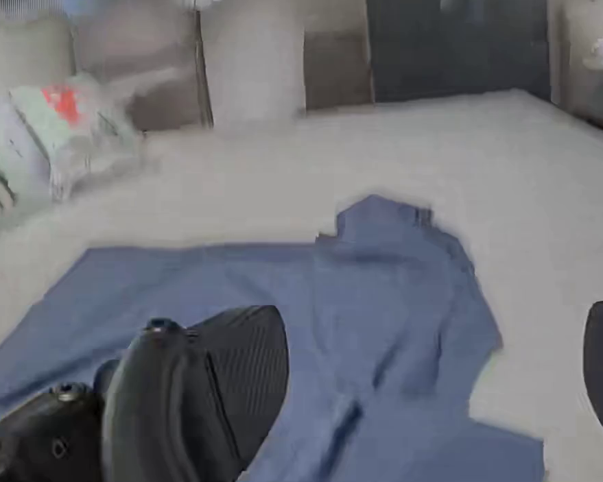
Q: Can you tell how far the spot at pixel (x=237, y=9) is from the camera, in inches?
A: About 106.6 in from the camera.
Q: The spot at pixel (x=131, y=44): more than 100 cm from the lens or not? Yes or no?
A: yes
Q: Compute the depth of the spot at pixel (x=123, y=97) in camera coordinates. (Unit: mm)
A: Close to 2086 mm.
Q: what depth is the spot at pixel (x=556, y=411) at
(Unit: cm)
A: Roughly 24.3 cm.
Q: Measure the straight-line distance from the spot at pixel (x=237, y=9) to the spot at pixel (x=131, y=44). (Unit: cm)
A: Around 102.9 cm.
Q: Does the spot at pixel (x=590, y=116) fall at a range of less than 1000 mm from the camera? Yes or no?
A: no
